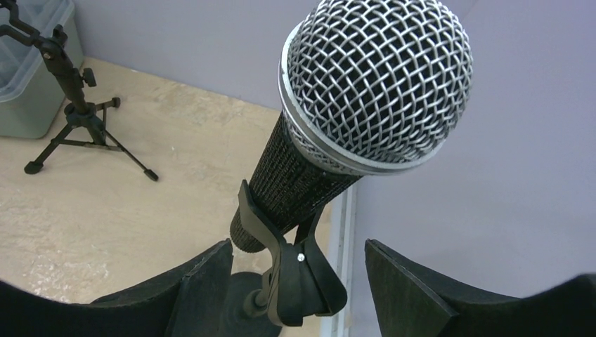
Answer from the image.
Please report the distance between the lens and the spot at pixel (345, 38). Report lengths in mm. I'd estimate 70 millimeters.
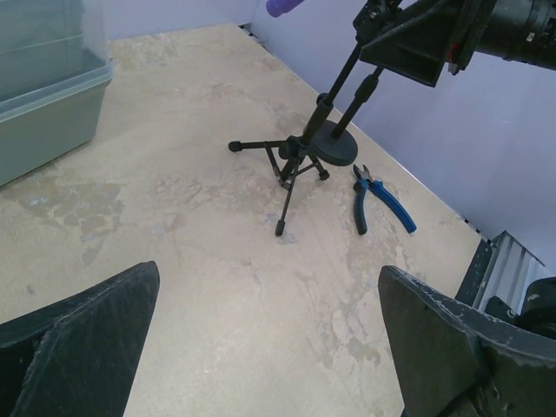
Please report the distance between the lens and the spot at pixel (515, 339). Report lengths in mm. I'd estimate 76 millimeters.
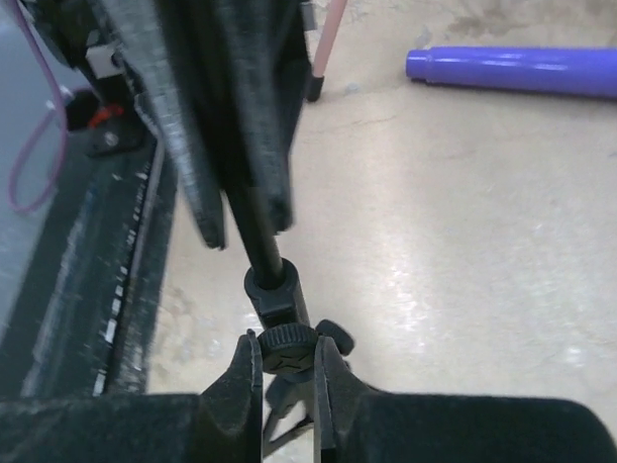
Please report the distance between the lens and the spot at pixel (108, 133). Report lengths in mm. I'd estimate 491 millimeters.
